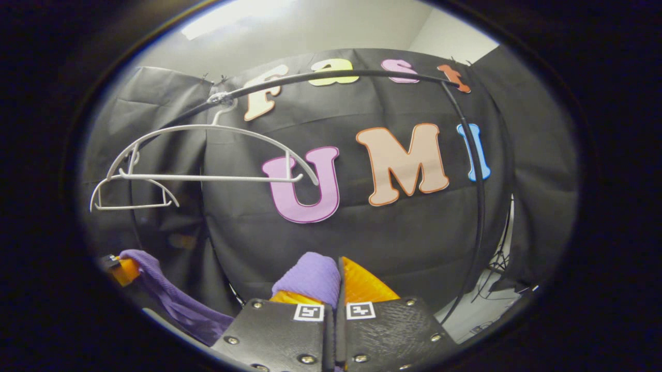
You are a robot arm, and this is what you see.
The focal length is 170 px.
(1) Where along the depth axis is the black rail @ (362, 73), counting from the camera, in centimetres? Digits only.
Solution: 23.6
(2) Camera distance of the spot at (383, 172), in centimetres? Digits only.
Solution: 55.5
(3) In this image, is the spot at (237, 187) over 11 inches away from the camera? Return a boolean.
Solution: True
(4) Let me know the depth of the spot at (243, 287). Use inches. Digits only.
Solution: 22.0
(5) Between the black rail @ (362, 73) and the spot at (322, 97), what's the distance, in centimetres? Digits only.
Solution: 40.9
